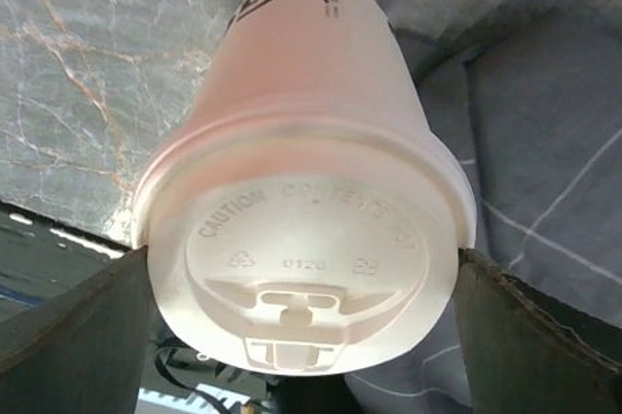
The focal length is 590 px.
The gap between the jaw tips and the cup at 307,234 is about 20 millimetres.
